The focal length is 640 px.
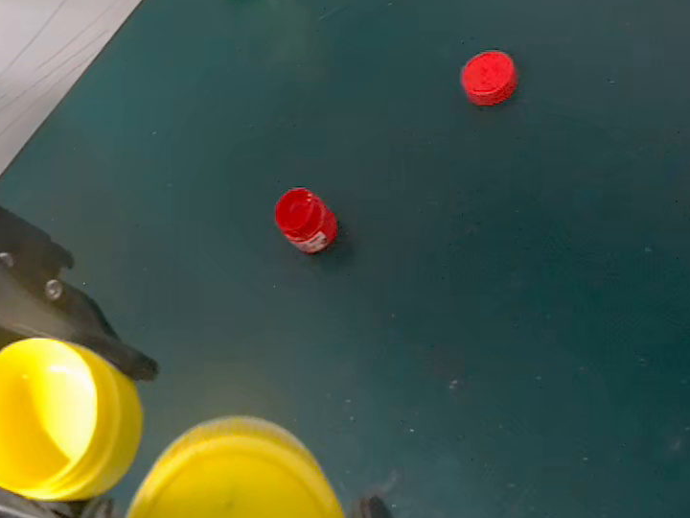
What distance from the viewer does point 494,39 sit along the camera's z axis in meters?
0.466

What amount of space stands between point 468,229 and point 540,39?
13.6 cm

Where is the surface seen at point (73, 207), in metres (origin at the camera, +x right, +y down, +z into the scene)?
(-0.258, -0.045, 0.575)

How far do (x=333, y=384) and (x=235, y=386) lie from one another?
7.0 cm

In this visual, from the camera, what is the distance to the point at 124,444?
0.147 m

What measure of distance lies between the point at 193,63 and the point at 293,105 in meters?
0.137

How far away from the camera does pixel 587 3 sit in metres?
0.450

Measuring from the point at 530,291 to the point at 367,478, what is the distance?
0.435 feet

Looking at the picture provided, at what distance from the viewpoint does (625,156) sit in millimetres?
402

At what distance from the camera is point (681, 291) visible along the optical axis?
366 mm

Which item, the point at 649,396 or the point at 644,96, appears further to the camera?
the point at 644,96

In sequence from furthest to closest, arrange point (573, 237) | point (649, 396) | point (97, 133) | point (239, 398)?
point (97, 133) > point (239, 398) > point (573, 237) > point (649, 396)

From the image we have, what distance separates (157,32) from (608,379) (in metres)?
0.500

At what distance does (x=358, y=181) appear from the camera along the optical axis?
46.3 centimetres

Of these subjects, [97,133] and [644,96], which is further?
[97,133]

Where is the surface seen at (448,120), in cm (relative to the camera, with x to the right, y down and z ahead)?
(6.7, -9.1, 45.5)

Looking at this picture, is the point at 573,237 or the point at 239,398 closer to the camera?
the point at 573,237

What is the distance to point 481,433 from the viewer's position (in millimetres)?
374

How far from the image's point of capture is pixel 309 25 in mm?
543

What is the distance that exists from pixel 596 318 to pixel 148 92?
0.429m

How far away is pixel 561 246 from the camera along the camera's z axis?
15.61 inches

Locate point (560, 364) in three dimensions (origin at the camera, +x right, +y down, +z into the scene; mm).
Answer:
(106, 47, 373)

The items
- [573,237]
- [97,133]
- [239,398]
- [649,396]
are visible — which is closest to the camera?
[649,396]
